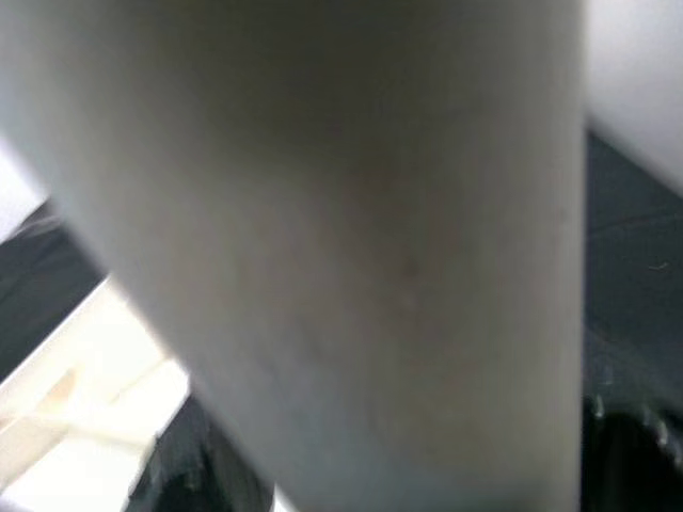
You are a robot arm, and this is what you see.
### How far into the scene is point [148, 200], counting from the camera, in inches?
2.1

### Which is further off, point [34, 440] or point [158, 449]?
point [34, 440]

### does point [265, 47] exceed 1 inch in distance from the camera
yes

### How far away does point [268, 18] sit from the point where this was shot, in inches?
1.7

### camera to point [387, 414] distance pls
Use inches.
2.4

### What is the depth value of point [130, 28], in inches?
1.6

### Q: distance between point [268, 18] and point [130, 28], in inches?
0.5

